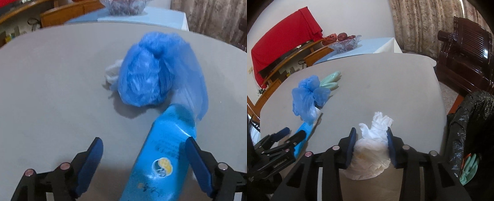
Question: Let me know the depth of the knotted blue plastic bag at pixel (152, 73). Tell me briefly.
Answer: 128 mm.

Question: Compute the norm of the vector from the flat blue packet at pixel (161, 173) to point (76, 90). Tell me briefly.
Answer: Close to 155 mm.

Question: Hey, which is nearer the camera, point (121, 110) or the flat blue packet at pixel (161, 173)? Answer in a sentence.
Answer: The flat blue packet at pixel (161, 173) is closer to the camera.

Question: Answer this for the image: point (33, 48) closer to the camera than point (86, 101)? Reply YES or NO.
Answer: NO.

